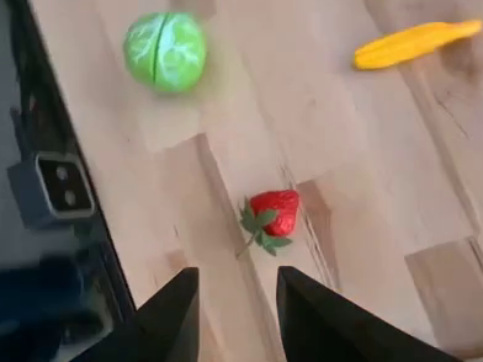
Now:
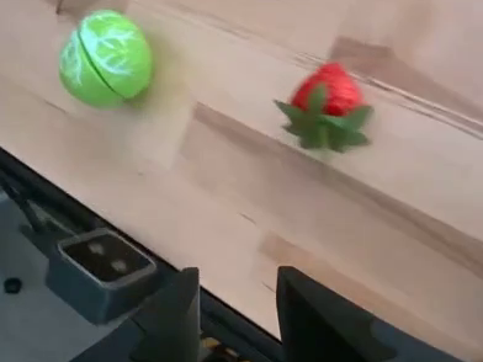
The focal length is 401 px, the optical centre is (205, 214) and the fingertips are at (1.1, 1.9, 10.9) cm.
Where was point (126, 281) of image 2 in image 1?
[67, 215]
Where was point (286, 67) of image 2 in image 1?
[272, 168]
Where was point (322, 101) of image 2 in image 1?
[268, 220]
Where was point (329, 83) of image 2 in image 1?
[281, 212]
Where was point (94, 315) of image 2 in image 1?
[30, 220]
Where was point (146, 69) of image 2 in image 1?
[187, 86]
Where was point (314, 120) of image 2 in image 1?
[256, 225]
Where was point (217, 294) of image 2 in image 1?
[119, 258]
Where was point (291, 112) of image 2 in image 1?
[247, 209]
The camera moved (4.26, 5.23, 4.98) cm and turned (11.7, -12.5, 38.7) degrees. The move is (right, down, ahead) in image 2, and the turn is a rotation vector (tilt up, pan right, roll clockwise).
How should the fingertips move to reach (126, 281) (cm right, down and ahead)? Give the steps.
In image 1: (67, 215)
Lens distortion: small
Without the rotation = (67, 215) rotated by (-11.7, 12.5, -38.7) degrees = (207, 349)
Shift in x = 207 − 126 = 81 px
Pixels from centre = 207 − 205 = 2 px
Depth = (focal length × move right − pixels from centre × move ahead) / shift = (401 × 4.26 − 2 × 4.98) / 81 = (1708.26 − 9.96) / 81 = 1698.3 / 81 = 21.0 cm
Right of the camera = (x − centre x) × depth / focal length = (126 − 205) × 21.0 / 401 = -4.1 cm
Down from the camera = (y − centre y) × depth / focal length = (281 − 214) × 21.0 / 401 = 3.5 cm
Offset = (right, down, depth) − fingertips = (-4.1, 3.5, 21.0) − (1.1, 1.9, 10.9) = (-5.2, 1.6, 10.1) cm
Between the fingers? no
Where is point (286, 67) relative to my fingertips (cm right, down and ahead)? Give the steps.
In image 1: (272, 168)
Lens distortion: small
Without the rotation = (272, 168) rotated by (-11.7, 12.5, -38.7) degrees = (339, 182)
Shift in y = 182 − 67 = 115 px
Pixels from centre = 182 − 214 = -32 px
Depth = (focal length × move down − pixels from centre × move ahead) / shift = (401 × 5.23 − (-32) × 4.98) / 115 = (2097.23 − (-159.36)) / 115 = 2256.59 / 115 = 19.6 cm
Right of the camera = (x − centre x) × depth / focal length = (286 − 205) × 19.6 / 401 = 4.0 cm
Down from the camera = (y − centre y) × depth / focal length = (67 − 214) × 19.6 / 401 = -7.2 cm
Offset = (right, down, depth) − fingertips = (4.0, -7.2, 19.6) − (1.1, 1.9, 10.9) = (2.9, -9.1, 8.7) cm
Between the fingers? no
